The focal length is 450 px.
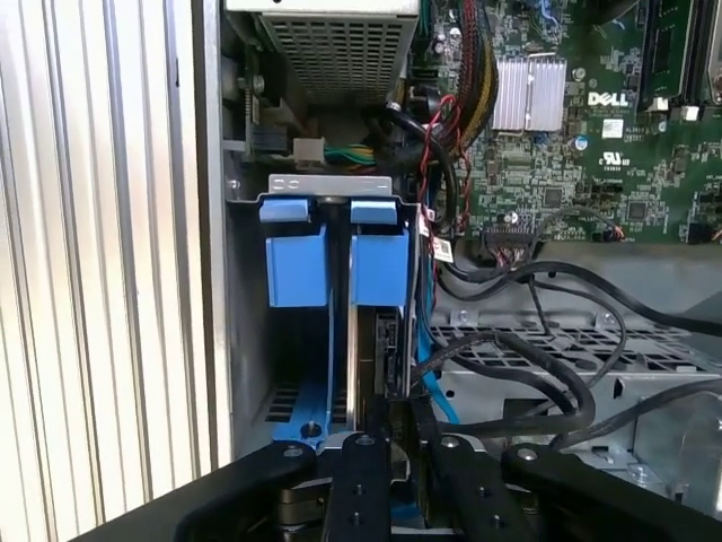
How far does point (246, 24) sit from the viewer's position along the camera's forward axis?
152 millimetres

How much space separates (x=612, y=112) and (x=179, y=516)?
324 millimetres

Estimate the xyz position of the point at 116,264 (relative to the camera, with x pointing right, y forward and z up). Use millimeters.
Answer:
(-173, 315, 9)

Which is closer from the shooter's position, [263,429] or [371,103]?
[263,429]

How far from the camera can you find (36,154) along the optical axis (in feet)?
0.990

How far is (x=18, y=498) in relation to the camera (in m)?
0.336

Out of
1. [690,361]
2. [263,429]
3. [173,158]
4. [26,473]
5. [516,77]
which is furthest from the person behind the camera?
[26,473]

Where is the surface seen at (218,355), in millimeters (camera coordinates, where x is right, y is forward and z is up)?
(-51, 162, -28)

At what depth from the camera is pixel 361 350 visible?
6.95 inches

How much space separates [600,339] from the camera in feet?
0.945

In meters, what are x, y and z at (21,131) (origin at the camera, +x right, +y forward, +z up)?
(-0.229, 0.299, 0.098)

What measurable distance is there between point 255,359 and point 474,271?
0.164 m

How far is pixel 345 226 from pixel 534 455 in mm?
108

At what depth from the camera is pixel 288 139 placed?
0.575ft

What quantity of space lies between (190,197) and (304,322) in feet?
0.386

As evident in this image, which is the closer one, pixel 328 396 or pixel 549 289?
pixel 328 396

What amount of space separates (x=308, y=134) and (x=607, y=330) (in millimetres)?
241

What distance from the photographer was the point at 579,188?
29.4cm

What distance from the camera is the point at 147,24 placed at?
291 mm

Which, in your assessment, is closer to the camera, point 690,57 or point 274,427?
point 274,427

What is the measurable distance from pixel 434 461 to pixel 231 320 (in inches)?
3.81

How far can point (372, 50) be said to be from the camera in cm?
17.5

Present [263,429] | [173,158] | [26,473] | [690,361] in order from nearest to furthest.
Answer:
[263,429], [690,361], [173,158], [26,473]
